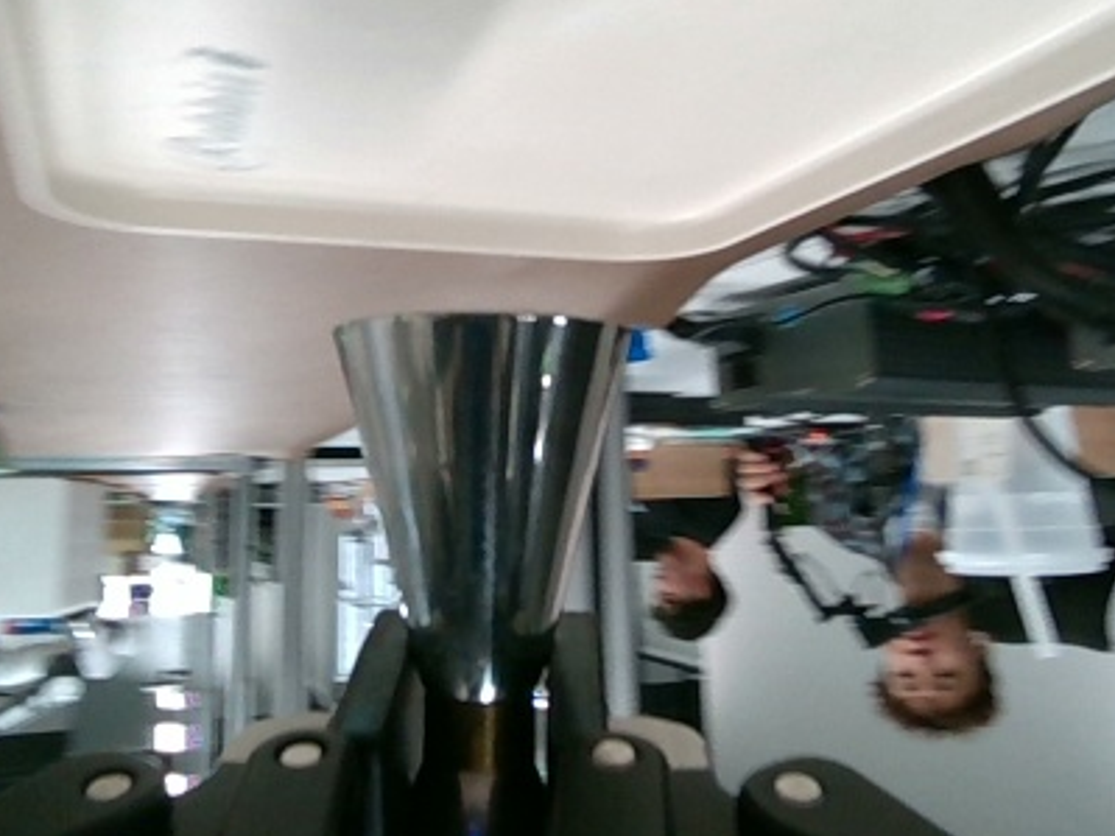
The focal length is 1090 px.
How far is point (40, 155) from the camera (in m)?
0.288
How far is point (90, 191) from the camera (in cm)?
32.0
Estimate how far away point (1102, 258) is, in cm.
34.0
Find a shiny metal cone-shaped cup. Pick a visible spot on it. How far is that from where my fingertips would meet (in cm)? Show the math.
Where the fingertips would meet: pixel (483, 715), depth: about 16.4 cm
Shiny metal cone-shaped cup: pixel (482, 412), depth: about 13.3 cm
Forward = object depth - fingertip depth = 13.3 - 16.4 = -3.1 cm
Right of the fingertips: about 0.2 cm
Down from the fingertips: about -4.9 cm
Distance = sqrt(forward^2 + right^2 + down^2) = sqrt((-3.1)^2 + 0.2^2 + (-4.9)^2) = 5.8 cm
